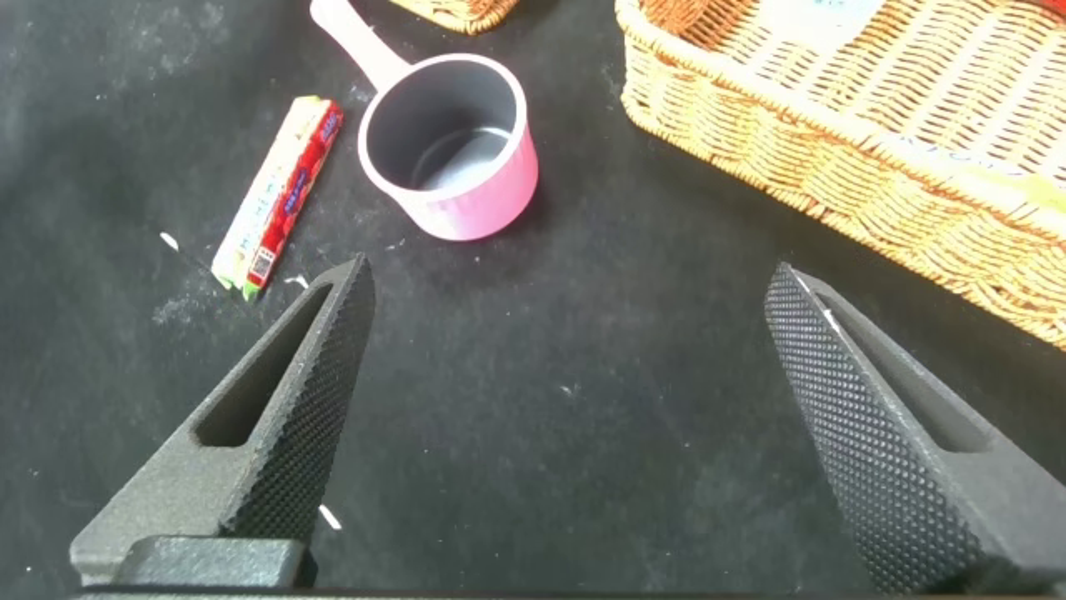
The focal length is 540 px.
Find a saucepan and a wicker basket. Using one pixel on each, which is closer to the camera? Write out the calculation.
Saucepan: at (445, 142), depth ≈ 32.7 cm
Wicker basket: at (787, 114), depth ≈ 22.0 cm
Compare the depths: 22.0 < 32.7
Closer to the camera: wicker basket
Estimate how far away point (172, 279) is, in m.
0.342
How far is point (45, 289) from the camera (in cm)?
36.0
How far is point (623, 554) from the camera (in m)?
0.236
